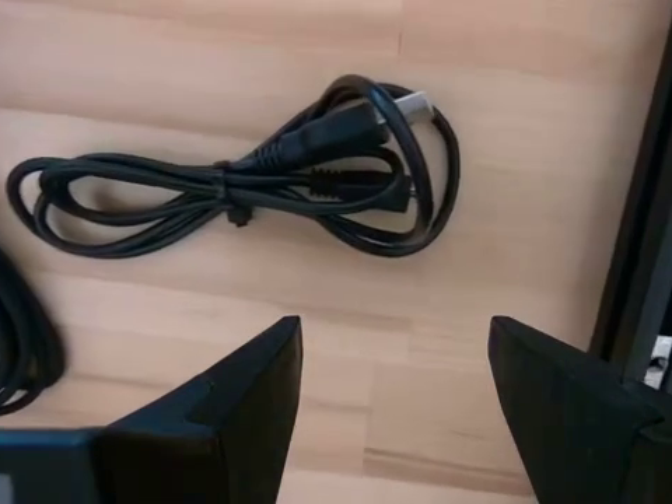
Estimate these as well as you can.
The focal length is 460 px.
Q1. Estimate how far the point at (48,343) lies from the point at (305,392) in the physical scene. Measure in mm. A rough figure will do.
A1. approximately 88 mm

Q2. Estimate how far the point at (493,185) lies from the point at (210,350) in the physical scene. Measure in mm. A rough figure will do.
A2. approximately 107 mm

Q3. Estimate how far the point at (479,39) lies from the point at (277,303) in the physical scene. Measure in mm. A rough figure will do.
A3. approximately 98 mm

Q4. distance from camera to the point at (210,350) in mm? A rough figure will do.
A4. approximately 156 mm

Q5. From this vantage point, how far off is the point at (493,185) in mm? A rough figure will do.
A5. approximately 131 mm

Q6. How far away does the point at (277,303) sit from the point where this was shot in mm? A rough figure will do.
A6. approximately 148 mm

